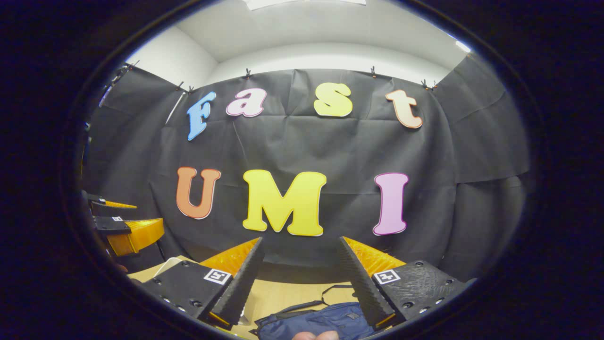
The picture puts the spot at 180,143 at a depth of 776 millimetres.
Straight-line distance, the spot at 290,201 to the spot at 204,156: 563 millimetres.
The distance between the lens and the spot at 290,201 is 644 millimetres.
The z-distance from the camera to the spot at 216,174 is 709 millimetres.
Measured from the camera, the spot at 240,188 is 684 millimetres away.
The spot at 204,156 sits 734 millimetres from the camera.
